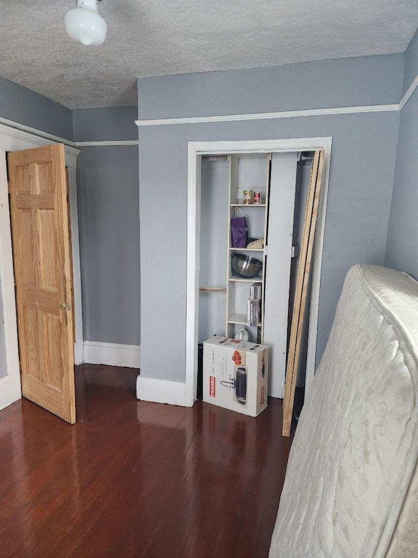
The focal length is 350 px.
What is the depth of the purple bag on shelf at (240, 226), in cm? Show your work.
Edge pixels: (238, 208), (238, 248)
Real span ~ 37.3 cm
Apparent span = 248 - 208 = 40 px
Depth = focal length * real span / apparent span = 350 * 37.3 / 40 = 326.4 cm
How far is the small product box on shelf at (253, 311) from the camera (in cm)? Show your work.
Edge pixels: (254, 299), (253, 326)
Real span ~ 24.9 cm
Apparent span = sqrt((254 - 253)**2 + (326 - 299)**2) = 27 px
Depth = focal length * real span / apparent span = 350 * 24.9 / 27 = 322.8 cm
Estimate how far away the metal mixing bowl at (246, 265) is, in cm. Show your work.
Edge pixels: (230, 265), (262, 265)
Real span ~ 29.6 cm
Apparent span = 262 - 230 = 32 px
Depth = focal length * real span / apparent span = 350 * 29.6 / 32 = 323.8 cm
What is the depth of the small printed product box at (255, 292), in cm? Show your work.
Edge pixels: (255, 282), (256, 300)
Real span ~ 16.4 cm
Apparent span = sqrt((256 - 255)**2 + (300 - 282)**2) = 18 px
Depth = focal length * real span / apparent span = 350 * 16.4 / 18 = 318.9 cm
